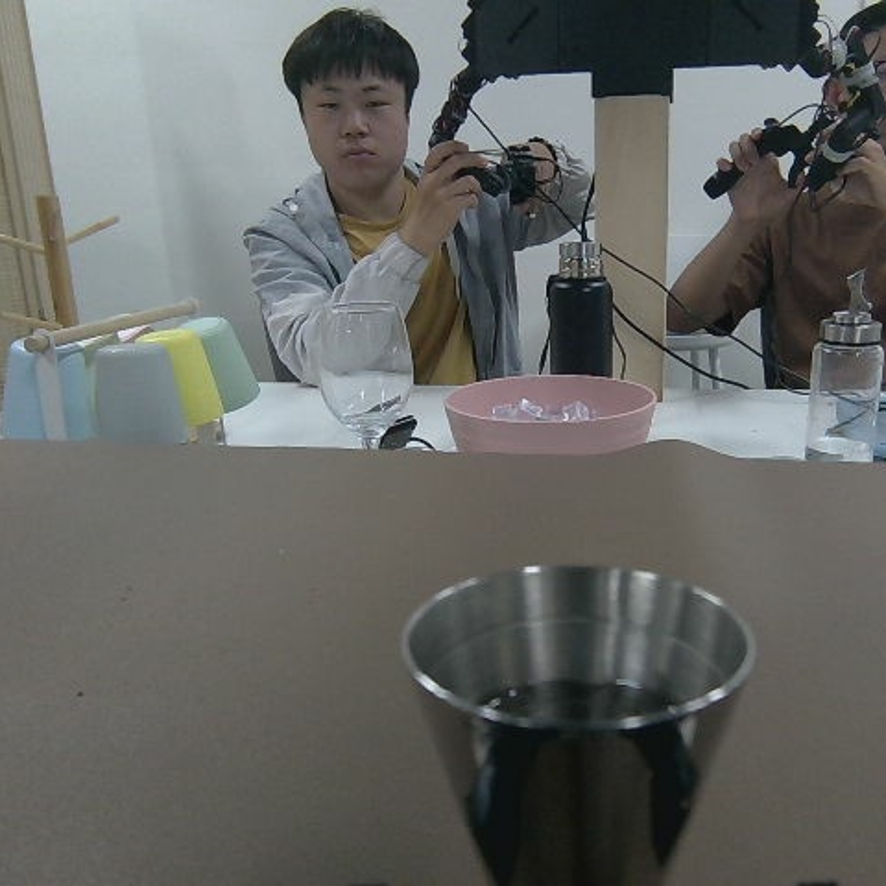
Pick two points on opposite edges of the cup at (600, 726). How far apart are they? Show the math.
Actual size ≈ 3.6 cm
Edge pixels: (431, 726), (722, 726)
Size in pixels = 722 − 431 = 291 px
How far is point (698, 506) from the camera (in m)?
0.484
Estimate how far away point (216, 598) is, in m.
0.385
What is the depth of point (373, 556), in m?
0.428
